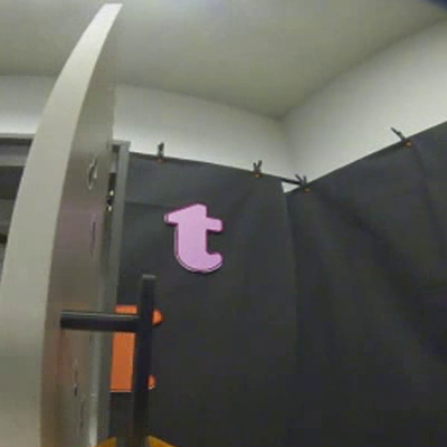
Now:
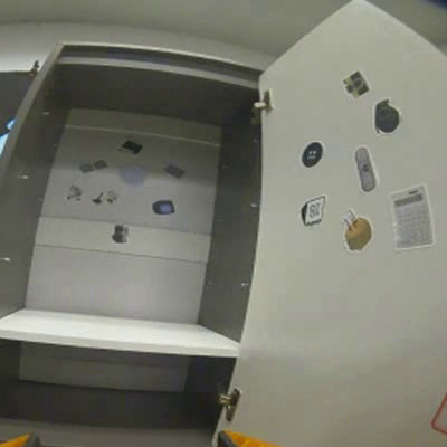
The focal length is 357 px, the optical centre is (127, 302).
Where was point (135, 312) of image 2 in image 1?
hidden
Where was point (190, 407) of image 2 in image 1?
out of view
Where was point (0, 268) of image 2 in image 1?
out of view
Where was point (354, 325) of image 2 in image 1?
out of view
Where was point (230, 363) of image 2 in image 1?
out of view
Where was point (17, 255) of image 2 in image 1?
out of view
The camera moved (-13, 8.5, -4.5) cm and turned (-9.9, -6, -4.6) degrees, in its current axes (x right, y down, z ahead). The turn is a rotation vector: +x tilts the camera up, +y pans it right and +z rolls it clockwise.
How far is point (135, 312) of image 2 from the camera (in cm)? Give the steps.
Match in image 1: hidden, so can't triangulate
Depth by eye ≈ 66.7 cm
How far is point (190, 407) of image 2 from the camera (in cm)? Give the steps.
Match in image 1: out of view, so can't triangulate
Depth by eye ≈ 62.9 cm
